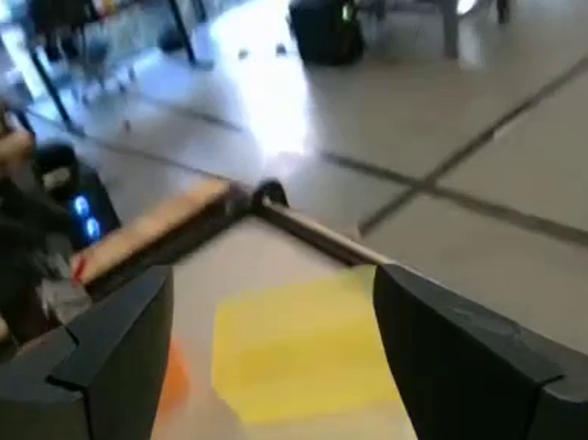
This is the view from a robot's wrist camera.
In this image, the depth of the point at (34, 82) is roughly 407 cm.
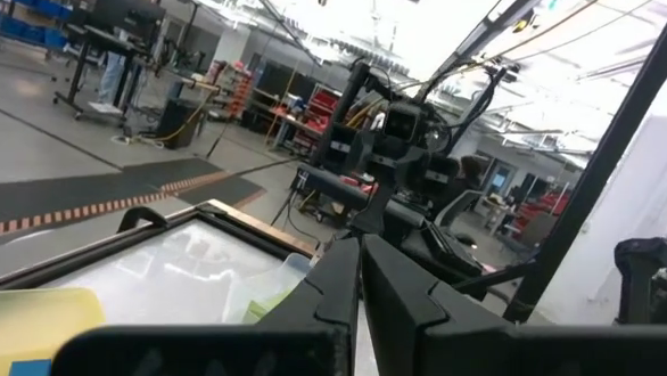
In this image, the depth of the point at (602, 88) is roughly 406 cm.
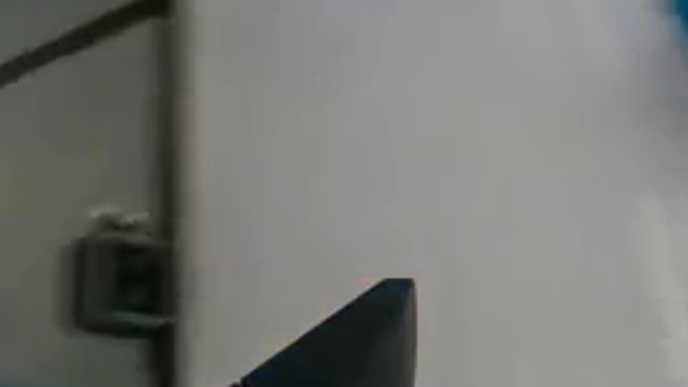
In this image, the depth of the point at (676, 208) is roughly 32 cm.
